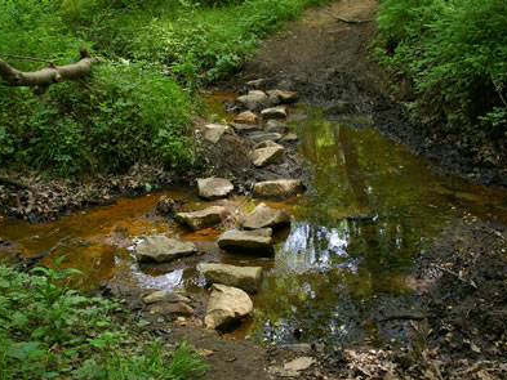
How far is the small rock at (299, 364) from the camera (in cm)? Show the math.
Edge pixels: (283, 368), (315, 360)
Real span ≈ 27.7 cm
Apparent span = √((315 - 283)² + (368 - 360)²) = 33 px
Focal length ≈ 470 px
Depth = focal length × real span / apparent span = 470 × 27.7 / 33 = 394.5 cm
